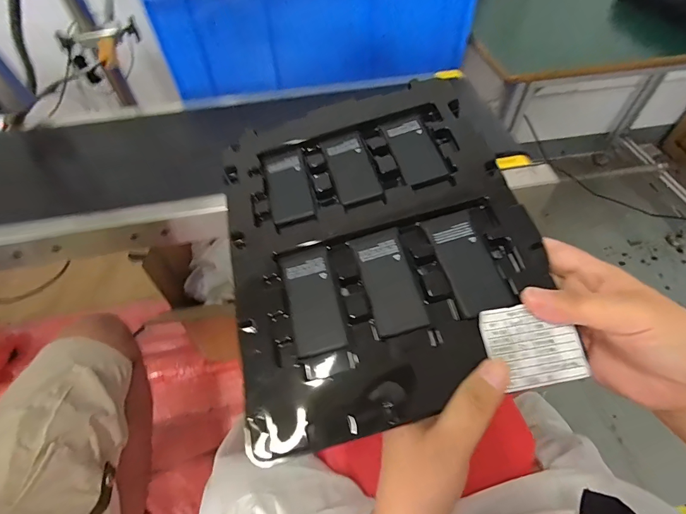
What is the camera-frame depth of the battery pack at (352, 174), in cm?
30.5
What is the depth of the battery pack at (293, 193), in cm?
30.3
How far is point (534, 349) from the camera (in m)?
0.226
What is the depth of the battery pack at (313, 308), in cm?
25.1
